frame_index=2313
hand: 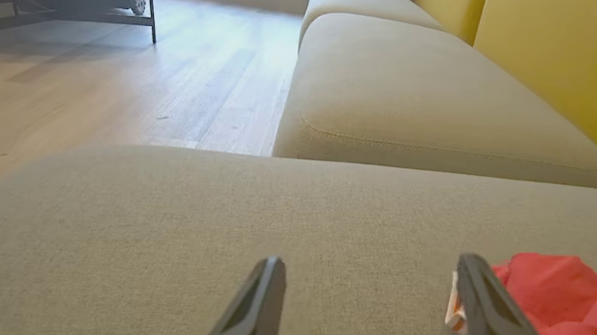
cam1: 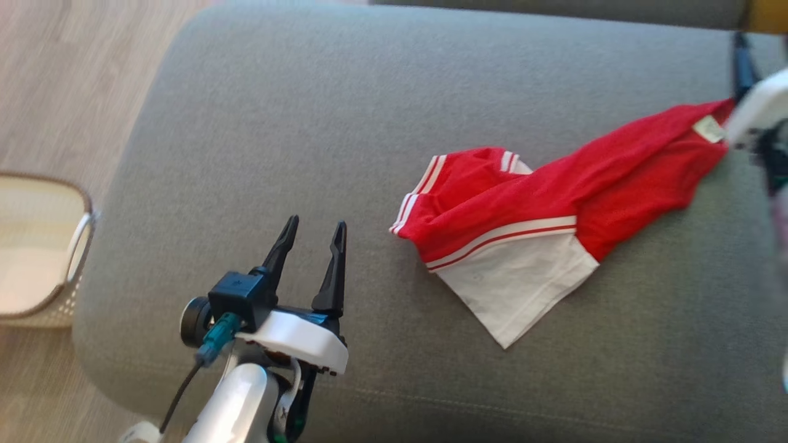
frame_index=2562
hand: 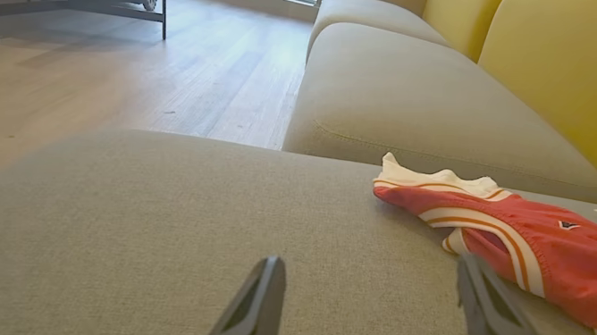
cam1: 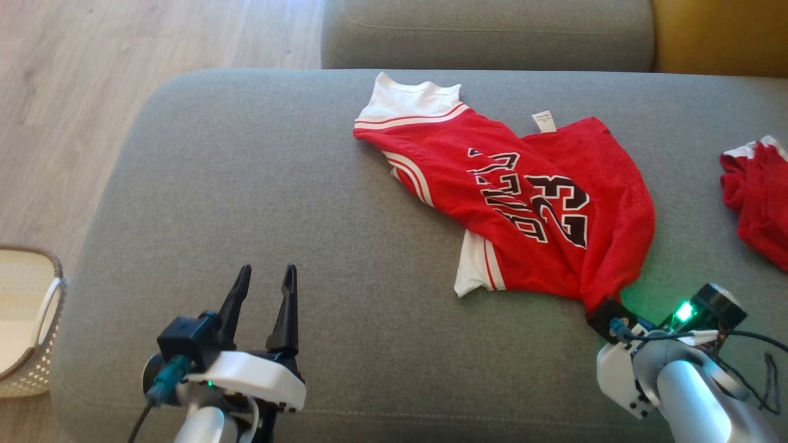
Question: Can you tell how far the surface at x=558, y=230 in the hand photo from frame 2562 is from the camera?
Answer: 298 millimeters

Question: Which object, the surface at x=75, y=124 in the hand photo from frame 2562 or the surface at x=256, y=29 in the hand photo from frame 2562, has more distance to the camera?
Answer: the surface at x=256, y=29 in the hand photo from frame 2562

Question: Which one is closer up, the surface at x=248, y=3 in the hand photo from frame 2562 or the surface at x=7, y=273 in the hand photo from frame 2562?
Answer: the surface at x=7, y=273 in the hand photo from frame 2562

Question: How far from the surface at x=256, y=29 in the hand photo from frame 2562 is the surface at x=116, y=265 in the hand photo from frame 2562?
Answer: 2906 millimeters

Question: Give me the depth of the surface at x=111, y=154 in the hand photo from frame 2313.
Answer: 448 millimeters

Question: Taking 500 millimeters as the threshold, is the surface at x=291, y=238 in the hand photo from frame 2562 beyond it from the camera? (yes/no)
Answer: no

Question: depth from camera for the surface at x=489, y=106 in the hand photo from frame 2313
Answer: 768 millimeters

